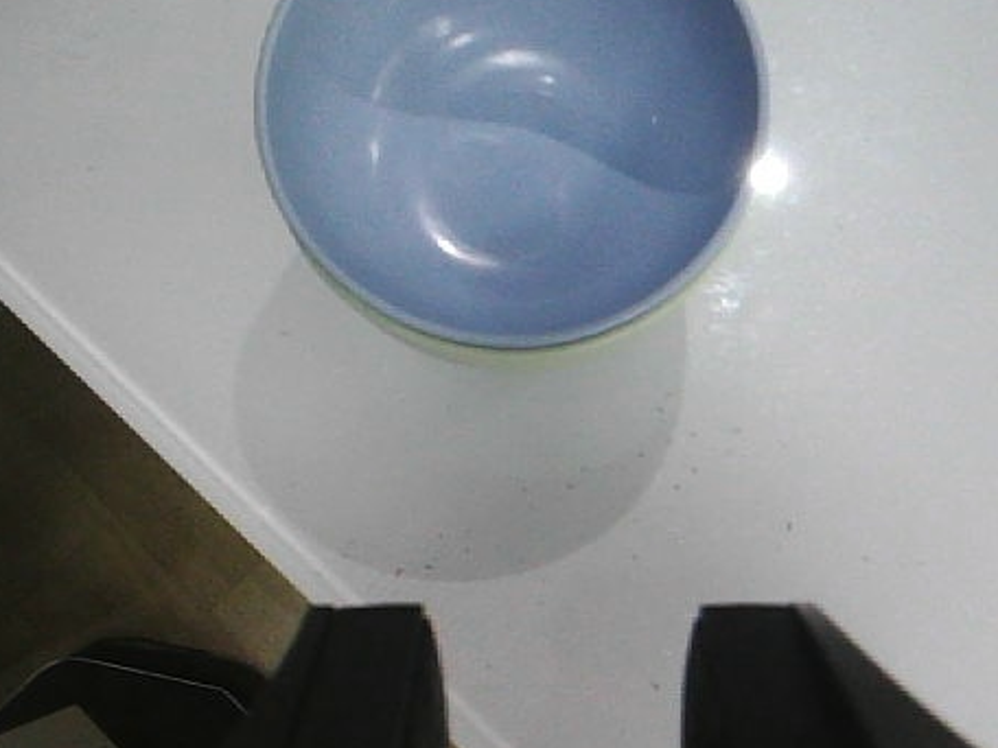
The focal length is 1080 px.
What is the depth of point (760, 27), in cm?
38.3
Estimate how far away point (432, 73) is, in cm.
33.5
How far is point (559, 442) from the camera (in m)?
0.33
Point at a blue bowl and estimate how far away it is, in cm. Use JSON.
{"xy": [508, 84], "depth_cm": 34.3}
